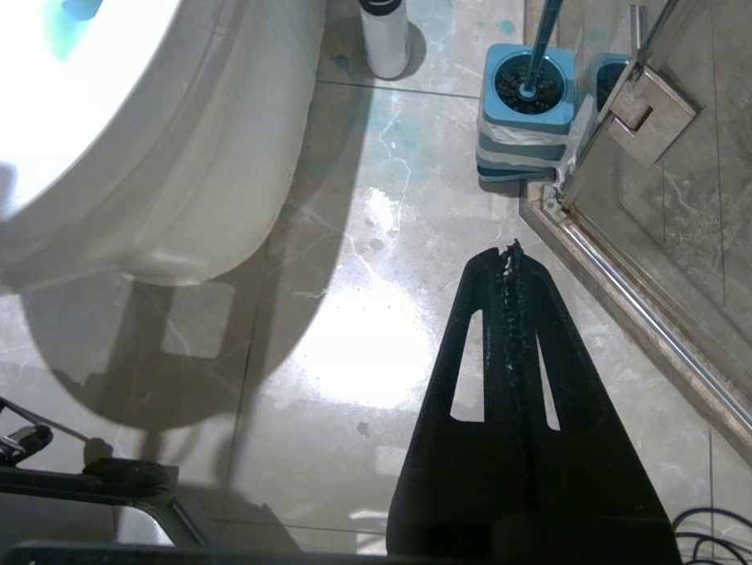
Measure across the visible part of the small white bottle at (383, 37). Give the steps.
Actual size ~ 6.2 cm
Edge pixels: (364, 41), (409, 34)
Size in pixels = sqrt((409 - 364)**2 + (41 - 34)**2) = 46 px
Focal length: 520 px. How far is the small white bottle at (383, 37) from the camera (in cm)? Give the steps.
Depth = focal length * actual size / size in pixels = 520 * 6.2 / 46 = 70.1 cm
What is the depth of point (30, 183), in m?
0.28
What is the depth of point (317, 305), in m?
0.68
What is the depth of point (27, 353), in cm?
64.3
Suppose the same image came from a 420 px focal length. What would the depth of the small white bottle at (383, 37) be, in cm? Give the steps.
Depth = focal length * actual size / size in pixels = 420 * 6.2 / 46 = 56.6 cm
